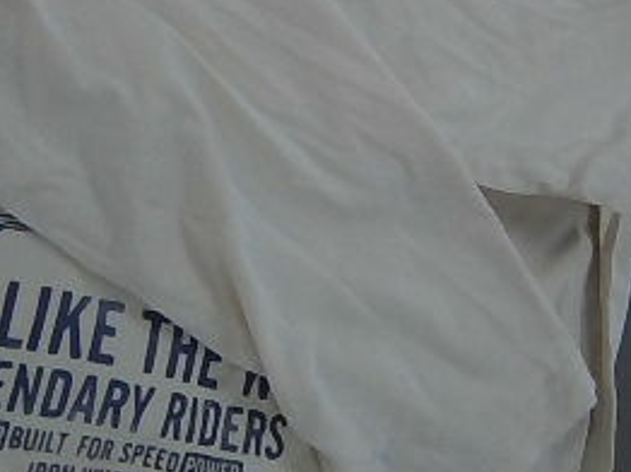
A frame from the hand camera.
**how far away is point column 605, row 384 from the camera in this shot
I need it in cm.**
40.5 cm

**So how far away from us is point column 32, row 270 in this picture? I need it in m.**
0.303 m

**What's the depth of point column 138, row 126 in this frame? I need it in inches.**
12.3 in

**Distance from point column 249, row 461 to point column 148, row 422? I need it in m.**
0.035 m

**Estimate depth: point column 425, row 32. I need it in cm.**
36.3 cm

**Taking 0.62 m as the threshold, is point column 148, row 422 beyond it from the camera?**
no

